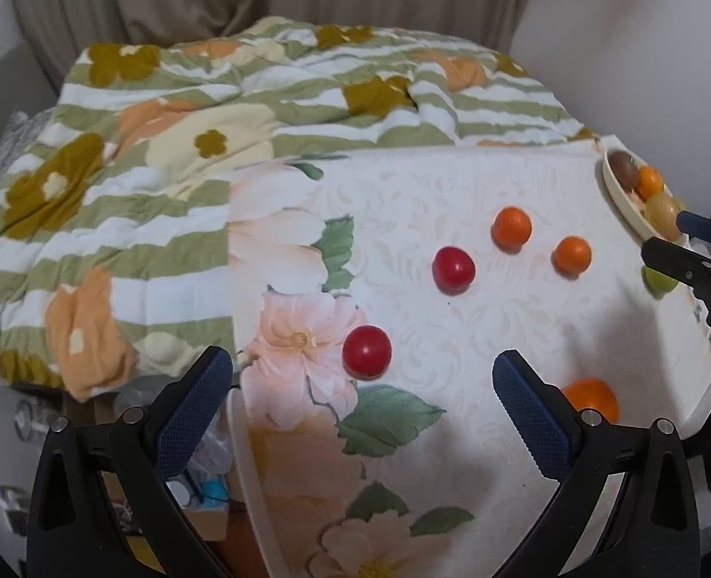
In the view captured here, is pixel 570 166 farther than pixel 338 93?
No

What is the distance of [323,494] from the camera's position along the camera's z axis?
0.539 ft

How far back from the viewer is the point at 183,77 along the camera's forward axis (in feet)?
1.856

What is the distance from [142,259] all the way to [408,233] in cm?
42.9

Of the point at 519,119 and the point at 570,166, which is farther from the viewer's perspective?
the point at 519,119

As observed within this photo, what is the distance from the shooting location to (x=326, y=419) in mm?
187

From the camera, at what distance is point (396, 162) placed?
28.9cm

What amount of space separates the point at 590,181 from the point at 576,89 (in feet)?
2.959

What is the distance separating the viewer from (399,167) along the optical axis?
0.286 metres

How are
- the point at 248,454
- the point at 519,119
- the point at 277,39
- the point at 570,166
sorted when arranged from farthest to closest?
the point at 277,39, the point at 519,119, the point at 570,166, the point at 248,454

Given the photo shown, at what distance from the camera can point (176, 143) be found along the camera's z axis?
1.584 ft

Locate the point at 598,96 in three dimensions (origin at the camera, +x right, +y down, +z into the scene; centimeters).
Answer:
(86.5, -65.9, 68.4)

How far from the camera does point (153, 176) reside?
0.473 metres

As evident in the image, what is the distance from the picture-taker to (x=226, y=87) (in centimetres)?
60.2

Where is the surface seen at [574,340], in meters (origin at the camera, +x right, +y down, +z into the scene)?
(0.188, 0.049, 0.219)

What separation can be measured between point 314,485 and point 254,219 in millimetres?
207

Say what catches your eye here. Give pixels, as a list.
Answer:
- small green fruit (659, 278)

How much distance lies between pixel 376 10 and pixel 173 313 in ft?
4.400
